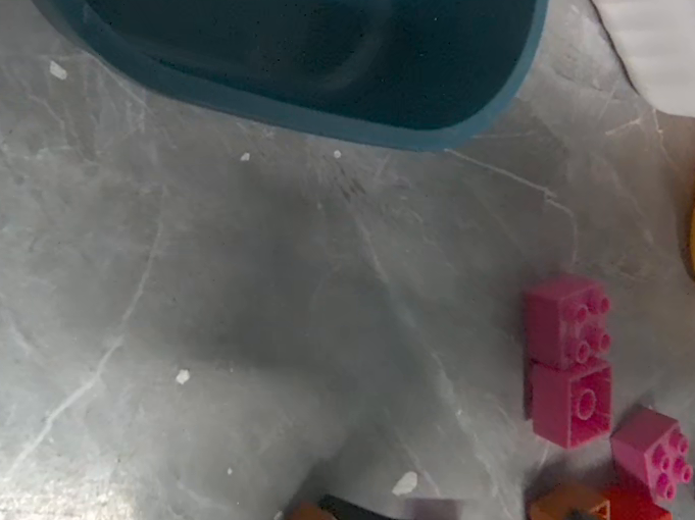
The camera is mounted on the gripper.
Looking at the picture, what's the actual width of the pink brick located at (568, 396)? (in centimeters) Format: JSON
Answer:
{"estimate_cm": 4.0}
